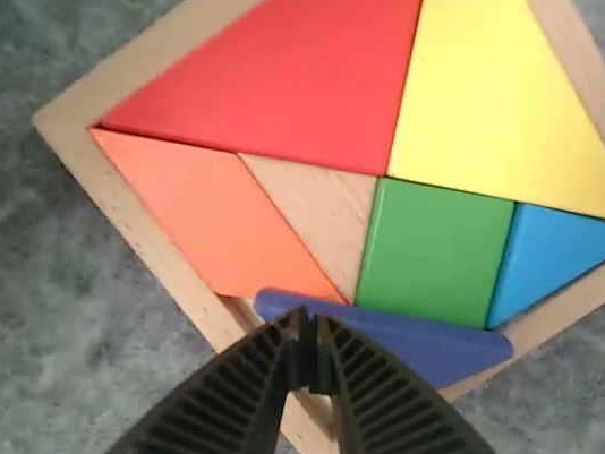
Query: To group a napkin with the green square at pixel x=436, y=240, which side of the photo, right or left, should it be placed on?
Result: Right
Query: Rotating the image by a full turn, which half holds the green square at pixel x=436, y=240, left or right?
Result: Right
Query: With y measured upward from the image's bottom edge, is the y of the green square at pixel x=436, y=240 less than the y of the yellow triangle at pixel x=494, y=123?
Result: Yes
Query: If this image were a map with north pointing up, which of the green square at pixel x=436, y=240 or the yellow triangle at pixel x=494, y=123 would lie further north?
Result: The yellow triangle
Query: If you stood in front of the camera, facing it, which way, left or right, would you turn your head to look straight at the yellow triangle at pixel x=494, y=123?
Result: Left
